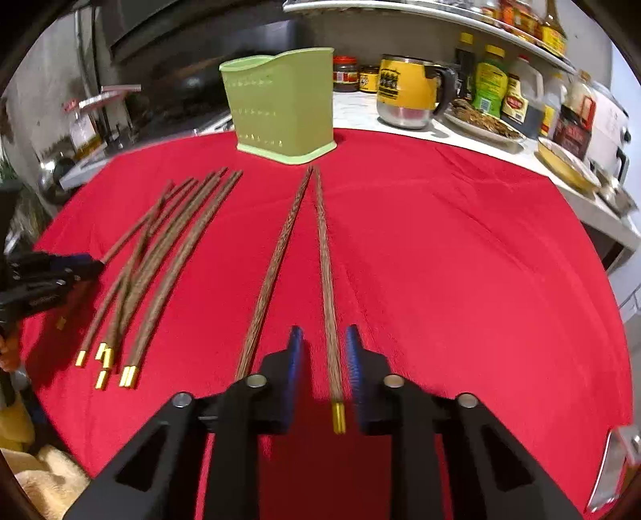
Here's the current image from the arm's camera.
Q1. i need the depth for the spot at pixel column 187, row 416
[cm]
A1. It's 5.8 cm away.

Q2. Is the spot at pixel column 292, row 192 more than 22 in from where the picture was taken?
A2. no

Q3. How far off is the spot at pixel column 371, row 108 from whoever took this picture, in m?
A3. The camera is 0.451 m from the spot at pixel column 371, row 108.

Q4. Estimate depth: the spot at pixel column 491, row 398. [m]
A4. Looks like 0.109 m.

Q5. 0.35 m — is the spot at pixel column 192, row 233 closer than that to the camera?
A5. yes

